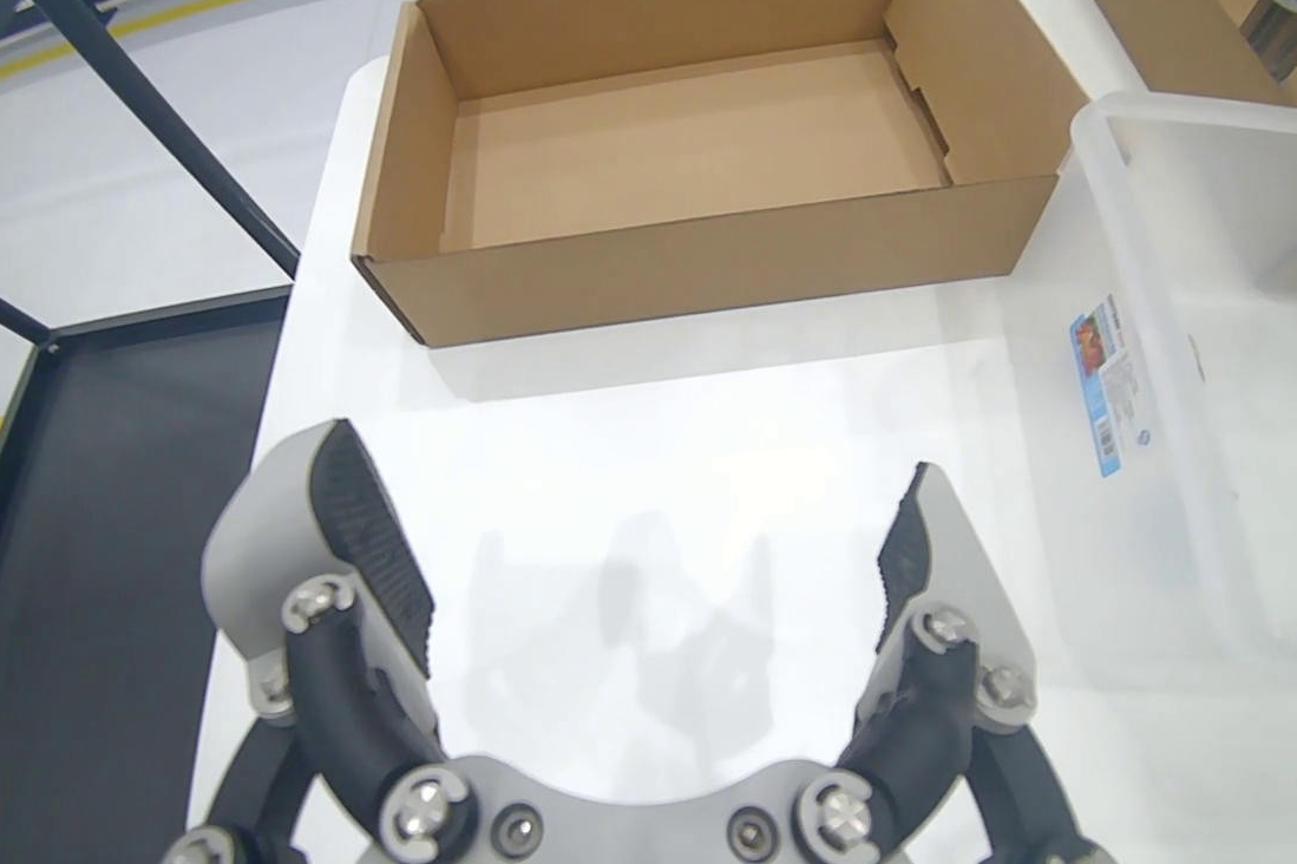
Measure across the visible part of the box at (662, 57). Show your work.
Real size ≈ 31.1 cm
Endpoints: (384, 93), (1024, 11)
Size in the image = √((1024 − 384)² + (93 − 11)²) = 645 px
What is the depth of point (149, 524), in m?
0.464
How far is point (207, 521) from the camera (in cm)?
45.9
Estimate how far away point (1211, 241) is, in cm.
22.5
